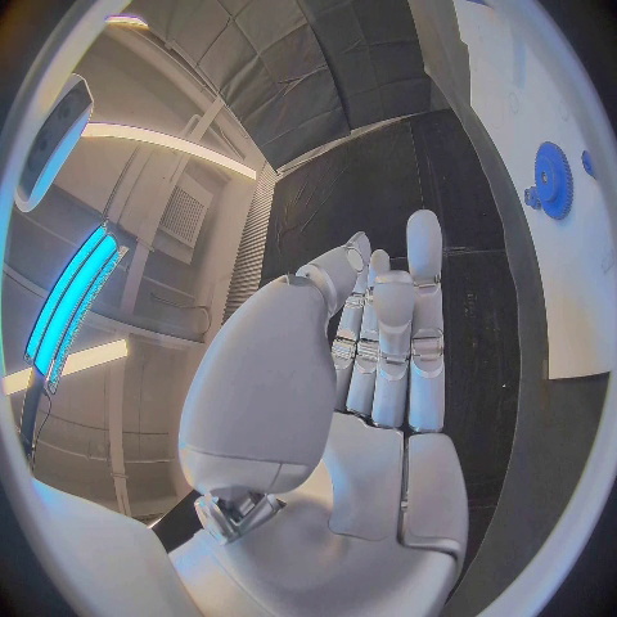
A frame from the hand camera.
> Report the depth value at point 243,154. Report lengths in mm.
Estimated at 2002 mm.
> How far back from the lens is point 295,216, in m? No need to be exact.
Close to 1.07 m.
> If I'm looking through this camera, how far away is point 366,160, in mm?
It's 843 mm away.
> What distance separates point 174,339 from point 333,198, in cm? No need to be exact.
169 cm or so.
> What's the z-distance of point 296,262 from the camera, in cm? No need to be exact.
Estimated at 98 cm.
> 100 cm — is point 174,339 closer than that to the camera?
no
